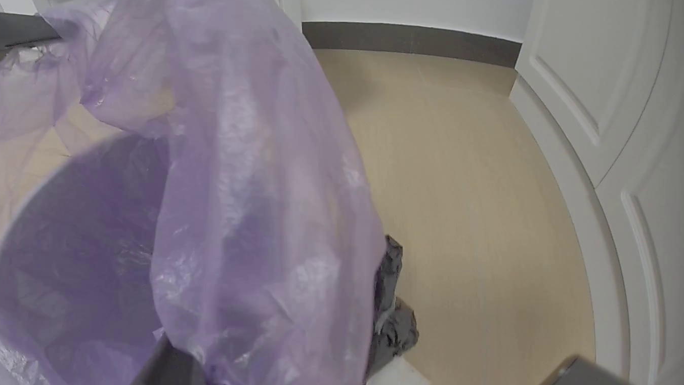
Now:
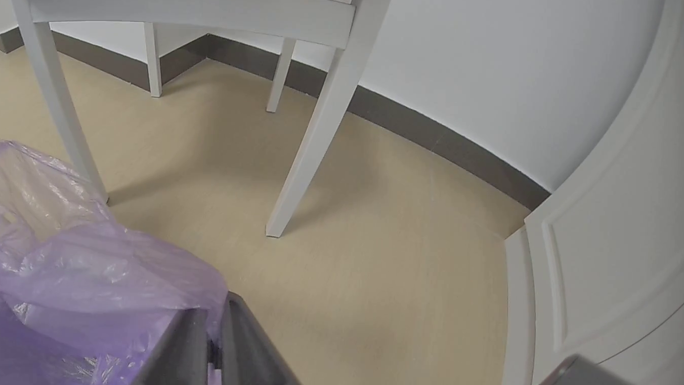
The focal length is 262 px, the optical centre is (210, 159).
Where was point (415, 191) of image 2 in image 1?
[409, 84]
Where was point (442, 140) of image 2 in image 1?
[416, 39]
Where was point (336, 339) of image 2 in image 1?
[391, 209]
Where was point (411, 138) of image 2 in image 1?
[389, 49]
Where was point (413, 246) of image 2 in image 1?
[426, 122]
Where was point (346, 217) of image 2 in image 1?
[355, 118]
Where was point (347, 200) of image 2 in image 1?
[351, 107]
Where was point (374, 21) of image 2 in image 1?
out of view
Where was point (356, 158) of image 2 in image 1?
[346, 77]
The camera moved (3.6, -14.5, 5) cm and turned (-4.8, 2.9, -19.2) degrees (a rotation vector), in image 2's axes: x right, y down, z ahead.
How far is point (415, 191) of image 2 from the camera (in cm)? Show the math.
Same point in image 1: (409, 84)
Lens distortion: too large to triangulate
Depth by eye ≈ 53.5 cm
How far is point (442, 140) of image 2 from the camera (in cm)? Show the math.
Same point in image 1: (416, 39)
Lens distortion: too large to triangulate
Depth by eye ≈ 59.5 cm
